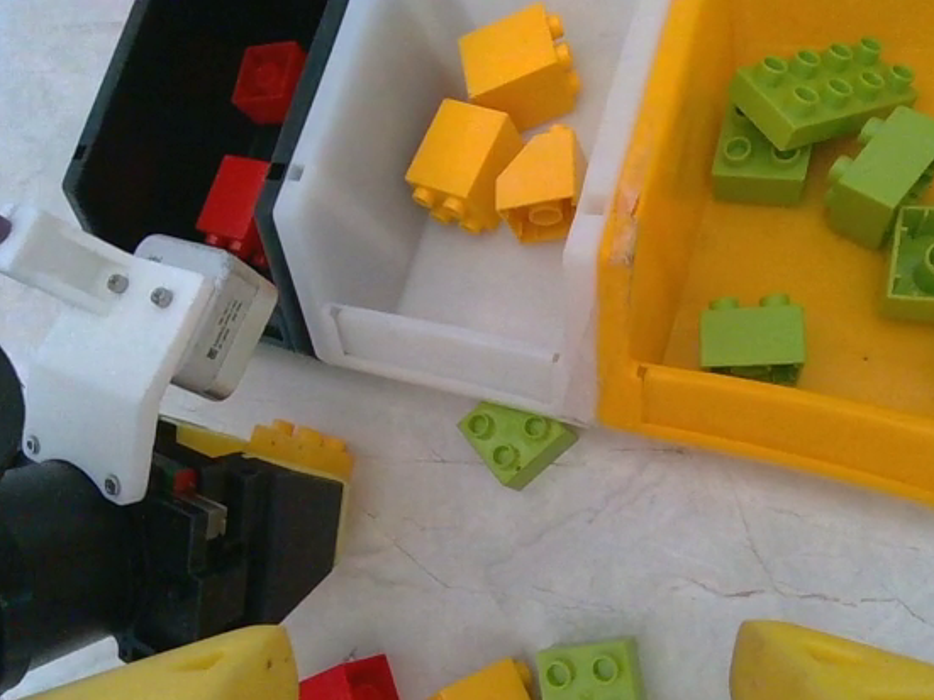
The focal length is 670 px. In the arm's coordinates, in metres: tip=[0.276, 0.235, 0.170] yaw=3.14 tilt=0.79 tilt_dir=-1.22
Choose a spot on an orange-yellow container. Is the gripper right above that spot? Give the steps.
Orange-yellow container: at (797, 431)
Spot straight below the gripper: (658, 619)
Offset right in the image ≈ 0.050 m
Offset up in the image ≈ 0.054 m
Image right, in the arm's axes = (cos(yaw), sin(yaw)) = (cos(3.14), sin(3.14)) = (-1.000, 0.002)
Image up, in the arm's axes = (-sin(yaw), cos(yaw)) = (-0.002, -1.000)
Move = offset right × image right + offset up × image up = 0.050 × (-1.000, 0.002) + 0.054 × (-0.002, -1.000) = (-0.050, -0.054) m
Goal = tip + move = (0.276, 0.235) + (-0.050, -0.054) = (0.226, 0.181) m
Length of the move = √((-0.050)² + (-0.054)²) = 0.074 m
Lined up (within 0.02 m)? 0.074 ≥ 0.02, so no
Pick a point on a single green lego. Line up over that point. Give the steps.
Single green lego: at (517, 444)
Spot straight below the gripper: (658, 619)
Offset right in the image ≈ -0.044 m
Offset up in the image ≈ 0.063 m
Image right, in the arm's axes = (cos(yaw), sin(yaw)) = (cos(3.14), sin(3.14)) = (-1.000, 0.002)
Image up, in the arm's axes = (-sin(yaw), cos(yaw)) = (-0.002, -1.000)
Move = offset right × image right + offset up × image up = -0.044 × (-1.000, 0.002) + 0.063 × (-0.002, -1.000) = (0.044, -0.063) m
Goal = tip + move = (0.276, 0.235) + (0.044, -0.063) = (0.320, 0.172) m
Length of the move = √(0.044² + (-0.063)²) = 0.077 m
Lined up before the move (within 0.02 m)? 0.077 ≥ 0.02, so no
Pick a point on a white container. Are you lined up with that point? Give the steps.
White container: at (424, 346)
Spot straight below the gripper: (658, 619)
Offset right in the image ≈ -0.072 m
Offset up in the image ≈ 0.097 m
Image right, in the arm's axes = (cos(yaw), sin(yaw)) = (cos(3.14), sin(3.14)) = (-1.000, 0.002)
Image up, in the arm's axes = (-sin(yaw), cos(yaw)) = (-0.002, -1.000)
Move = offset right × image right + offset up × image up = -0.072 × (-1.000, 0.002) + 0.097 × (-0.002, -1.000) = (0.072, -0.097) m
Goal = tip + move = (0.276, 0.235) + (0.072, -0.097) = (0.348, 0.138) m
Length of the move = √(0.072² + (-0.097)²) = 0.121 m
Lined up (within 0.02 m)? 0.121 ≥ 0.02, so no
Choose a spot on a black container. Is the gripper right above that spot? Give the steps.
Black container: at (170, 100)
Spot straight below the gripper: (658, 619)
Offset right in the image ≈ -0.200 m
Offset up in the image ≈ 0.233 m
Image right, in the arm's axes = (cos(yaw), sin(yaw)) = (cos(3.14), sin(3.14)) = (-1.000, 0.002)
Image up, in the arm's axes = (-sin(yaw), cos(yaw)) = (-0.002, -1.000)
Move = offset right × image right + offset up × image up = -0.200 × (-1.000, 0.002) + 0.233 × (-0.002, -1.000) = (0.200, -0.233) m
Goal = tip + move = (0.276, 0.235) + (0.200, -0.233) = (0.476, 0.002) m
Length of the move = √(0.200² + (-0.233)²) = 0.307 m
Lined up (within 0.02 m)? 0.307 ≥ 0.02, so no
